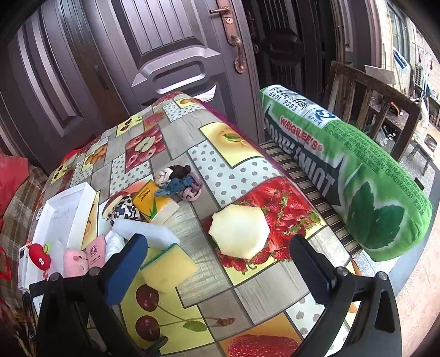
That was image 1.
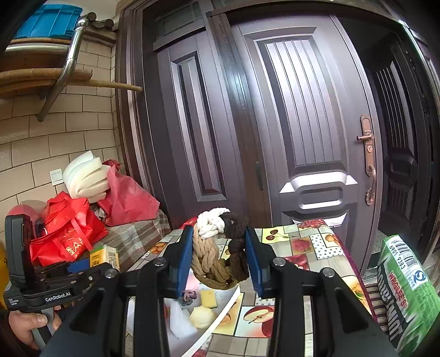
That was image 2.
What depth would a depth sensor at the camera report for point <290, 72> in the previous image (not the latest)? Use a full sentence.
The distance from the camera to point <290, 72> in the previous image (not the latest) is 1360 mm.
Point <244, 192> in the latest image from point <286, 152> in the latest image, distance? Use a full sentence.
The Euclidean distance from point <244, 192> in the latest image to point <286, 152> in the latest image measures 344 mm.
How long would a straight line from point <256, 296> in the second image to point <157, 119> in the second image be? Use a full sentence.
The Euclidean distance from point <256, 296> in the second image to point <157, 119> in the second image measures 1091 mm.
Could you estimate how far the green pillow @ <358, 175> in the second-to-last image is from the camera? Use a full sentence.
The green pillow @ <358, 175> in the second-to-last image lies at roughly 258 mm from the camera.
